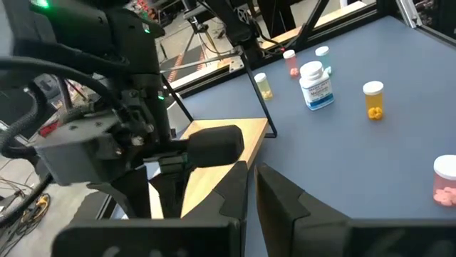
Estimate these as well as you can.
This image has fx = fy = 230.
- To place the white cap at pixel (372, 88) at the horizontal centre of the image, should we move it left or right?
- left
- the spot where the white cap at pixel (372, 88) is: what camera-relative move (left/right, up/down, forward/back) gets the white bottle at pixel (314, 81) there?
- right 0.061m, down 0.025m, back 0.074m
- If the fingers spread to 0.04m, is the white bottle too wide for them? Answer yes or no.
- yes
